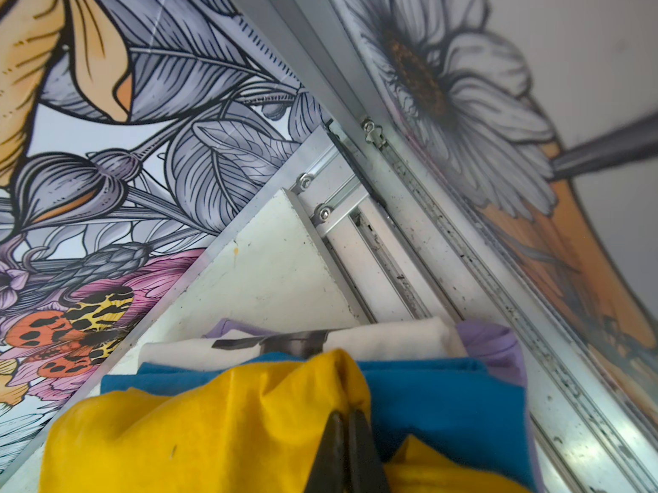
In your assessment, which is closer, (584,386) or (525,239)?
(525,239)

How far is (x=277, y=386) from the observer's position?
10.0cm

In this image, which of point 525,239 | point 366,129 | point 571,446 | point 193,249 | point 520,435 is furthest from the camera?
point 193,249

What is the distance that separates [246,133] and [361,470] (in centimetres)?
19.5

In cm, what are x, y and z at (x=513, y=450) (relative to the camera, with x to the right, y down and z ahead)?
(5.6, 5.7, 7.9)

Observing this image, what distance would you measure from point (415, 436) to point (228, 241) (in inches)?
8.11

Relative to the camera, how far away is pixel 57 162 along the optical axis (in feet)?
0.528

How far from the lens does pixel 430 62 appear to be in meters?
0.089

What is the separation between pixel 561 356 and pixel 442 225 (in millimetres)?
100

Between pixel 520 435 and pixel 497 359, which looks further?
pixel 497 359

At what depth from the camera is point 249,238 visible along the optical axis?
21.8 centimetres

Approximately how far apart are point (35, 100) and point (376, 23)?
151 millimetres

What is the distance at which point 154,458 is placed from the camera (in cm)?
11.6

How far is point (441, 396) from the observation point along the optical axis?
0.298 ft

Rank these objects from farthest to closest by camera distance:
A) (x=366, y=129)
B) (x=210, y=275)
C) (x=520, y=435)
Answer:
(x=210, y=275) → (x=366, y=129) → (x=520, y=435)

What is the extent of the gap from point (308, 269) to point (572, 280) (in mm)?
136

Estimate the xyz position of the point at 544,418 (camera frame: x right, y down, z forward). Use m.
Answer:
(0.124, 0.092, 0.151)

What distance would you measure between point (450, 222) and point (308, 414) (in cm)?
15.2

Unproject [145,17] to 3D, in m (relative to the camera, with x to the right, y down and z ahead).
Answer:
(-0.080, -0.094, 0.136)

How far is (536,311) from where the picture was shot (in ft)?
0.531

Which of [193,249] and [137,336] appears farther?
[137,336]

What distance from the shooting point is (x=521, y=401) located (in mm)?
79

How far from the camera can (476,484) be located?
3.05 inches
